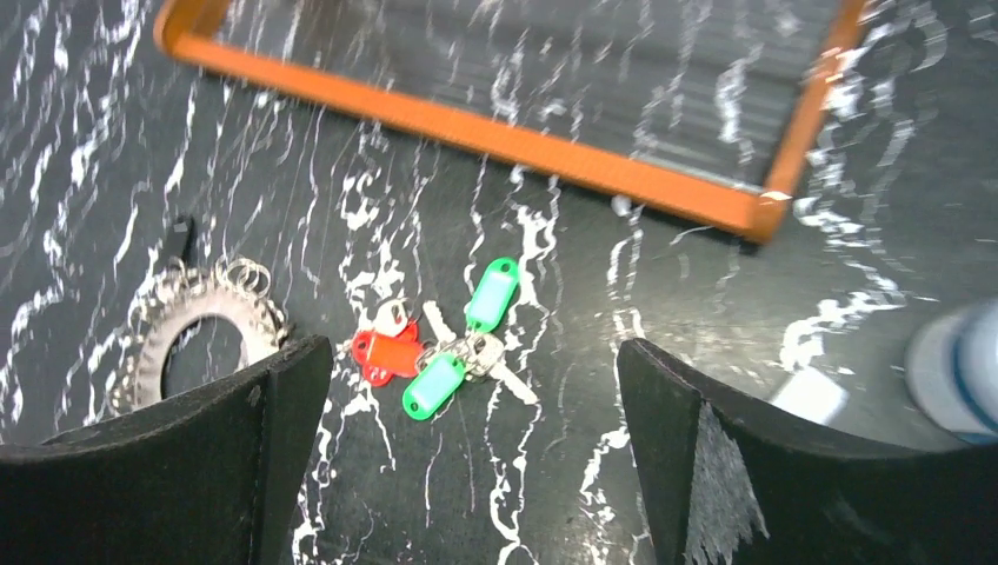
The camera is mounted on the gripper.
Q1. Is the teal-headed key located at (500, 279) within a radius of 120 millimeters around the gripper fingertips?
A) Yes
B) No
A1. B

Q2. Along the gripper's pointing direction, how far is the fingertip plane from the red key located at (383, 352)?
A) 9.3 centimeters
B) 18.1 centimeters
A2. A

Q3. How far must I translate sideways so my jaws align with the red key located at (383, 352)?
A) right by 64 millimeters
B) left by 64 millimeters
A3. B

